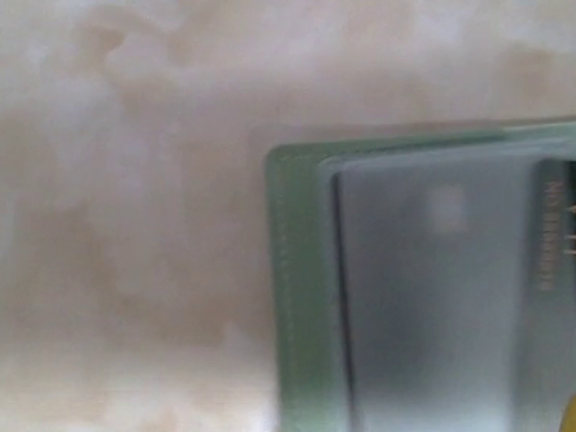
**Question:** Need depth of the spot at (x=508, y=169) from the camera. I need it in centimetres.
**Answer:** About 14.4 cm.

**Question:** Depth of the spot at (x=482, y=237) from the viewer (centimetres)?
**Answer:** About 14.4 cm.

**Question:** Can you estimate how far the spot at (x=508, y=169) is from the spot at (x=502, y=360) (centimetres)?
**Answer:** About 4.4 cm.

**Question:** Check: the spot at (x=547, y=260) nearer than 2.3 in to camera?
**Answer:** Nope.

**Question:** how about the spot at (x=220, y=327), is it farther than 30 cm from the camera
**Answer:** Nope.

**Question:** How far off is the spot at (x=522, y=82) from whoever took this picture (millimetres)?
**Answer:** About 150 mm.

